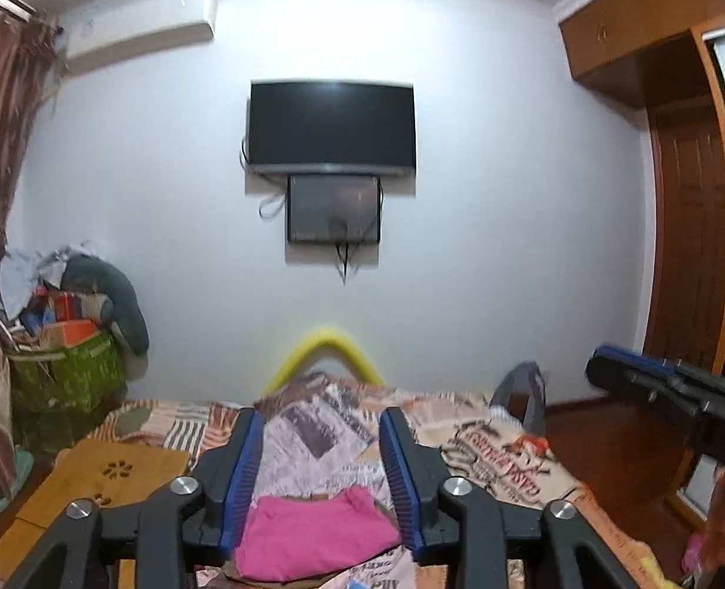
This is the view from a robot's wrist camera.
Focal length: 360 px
**Question:** Which lies at a shorter distance from the camera: the wooden lap table seen at (114, 471) or pixel (110, 347)?
(1) the wooden lap table seen at (114, 471)
(2) pixel (110, 347)
**Answer:** (1) the wooden lap table seen at (114, 471)

**Question:** Which is farther out, the TV seen at (332, 127) or the patterned bedspread seen at (497, 459)?
(1) the patterned bedspread
(2) the TV
**Answer:** (2) the TV

**Question:** I'd like the distance from the camera to the yellow padded rail seen at (326, 338).
(1) 0.8 m
(2) 0.4 m
(3) 1.6 m
(4) 0.2 m
**Answer:** (3) 1.6 m

